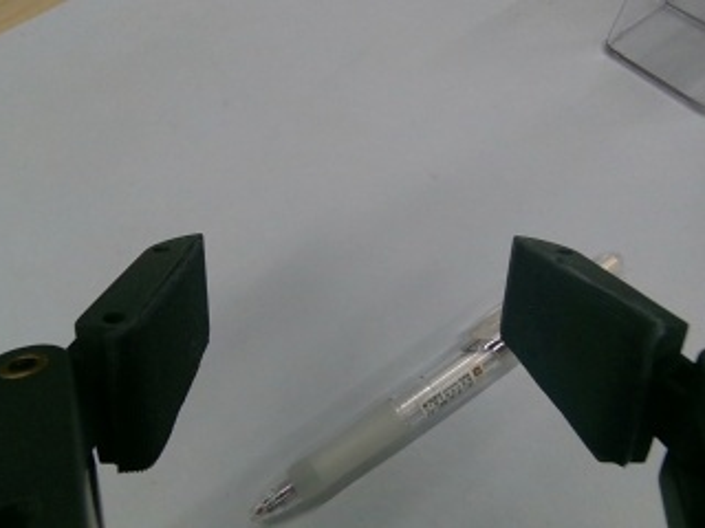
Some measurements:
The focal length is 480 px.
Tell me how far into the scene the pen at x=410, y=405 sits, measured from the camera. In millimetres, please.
Estimated at 155 mm.
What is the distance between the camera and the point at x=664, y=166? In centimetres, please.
Somewhere near 20.0 cm.
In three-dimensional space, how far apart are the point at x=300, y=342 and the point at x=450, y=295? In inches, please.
~2.3 in
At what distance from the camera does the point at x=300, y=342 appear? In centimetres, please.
17.7 cm.
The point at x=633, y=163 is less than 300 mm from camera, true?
Yes
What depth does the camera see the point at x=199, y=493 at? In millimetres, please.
It's 156 mm away.
